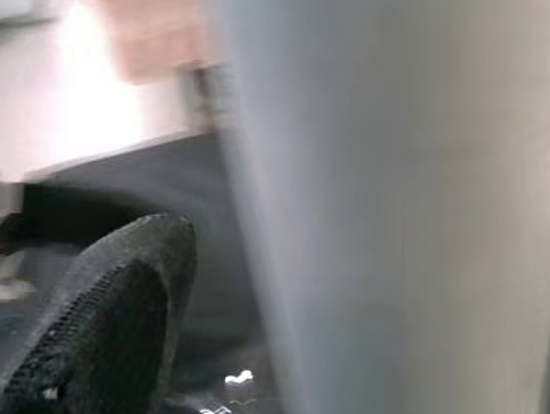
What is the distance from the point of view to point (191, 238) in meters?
0.100

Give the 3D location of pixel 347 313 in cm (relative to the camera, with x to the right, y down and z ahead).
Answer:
(0.9, 1.4, 6.9)

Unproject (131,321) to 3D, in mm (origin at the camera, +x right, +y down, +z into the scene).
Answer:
(-19, 15, 77)

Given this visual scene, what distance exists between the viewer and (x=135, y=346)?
7.8cm

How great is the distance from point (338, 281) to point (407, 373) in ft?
0.052

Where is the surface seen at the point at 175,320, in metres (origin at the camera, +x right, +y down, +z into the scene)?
(-0.016, 0.018, 0.090)

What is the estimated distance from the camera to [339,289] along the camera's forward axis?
6.8 cm

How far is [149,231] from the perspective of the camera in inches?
3.57

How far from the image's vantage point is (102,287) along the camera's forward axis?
0.240ft

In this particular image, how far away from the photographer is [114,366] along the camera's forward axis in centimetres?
7.3

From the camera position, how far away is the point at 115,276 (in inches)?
2.96

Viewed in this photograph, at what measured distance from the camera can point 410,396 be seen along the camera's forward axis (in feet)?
0.238

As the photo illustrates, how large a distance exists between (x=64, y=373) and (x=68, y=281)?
14 millimetres

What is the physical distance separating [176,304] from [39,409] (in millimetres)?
29

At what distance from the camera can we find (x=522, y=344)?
6.9 cm
